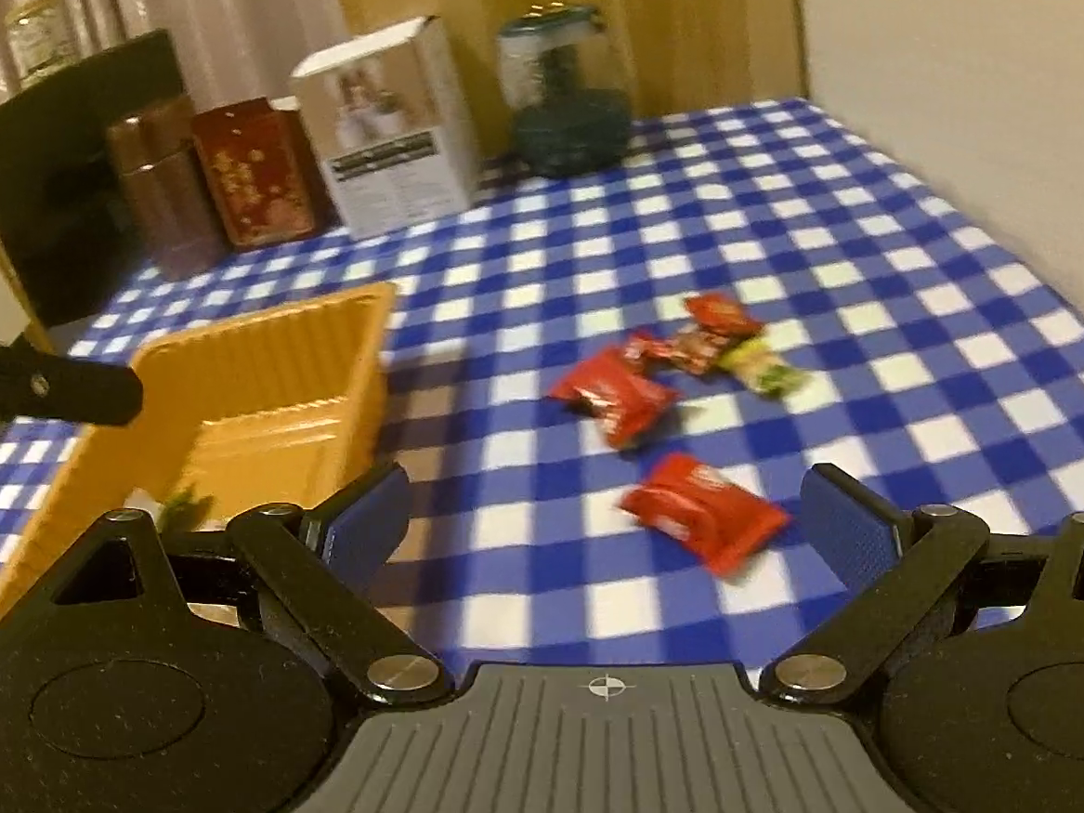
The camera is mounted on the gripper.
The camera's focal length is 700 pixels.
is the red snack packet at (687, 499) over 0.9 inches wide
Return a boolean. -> True
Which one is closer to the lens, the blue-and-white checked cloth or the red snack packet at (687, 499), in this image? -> It looks like the red snack packet is nearer.
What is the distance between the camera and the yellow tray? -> Depth: 17.4 inches.
